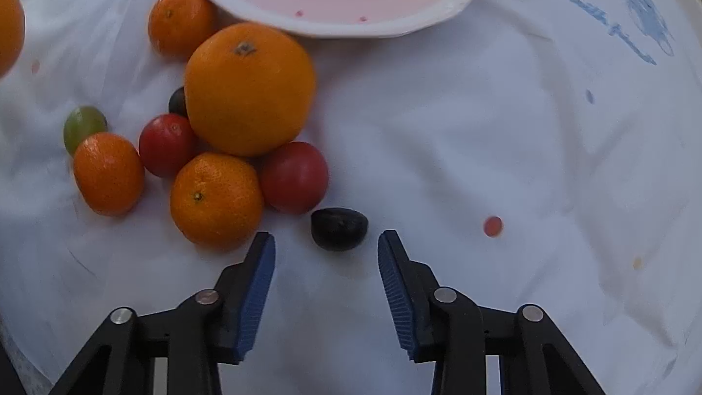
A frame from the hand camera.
### If you cut the photo in half but wanted to keep the part of the white cloth @ (547, 117), which half would you keep, left or right?
right

### To move the white cloth @ (547, 117) away from the middle of the image, do I slide it right or left?
right

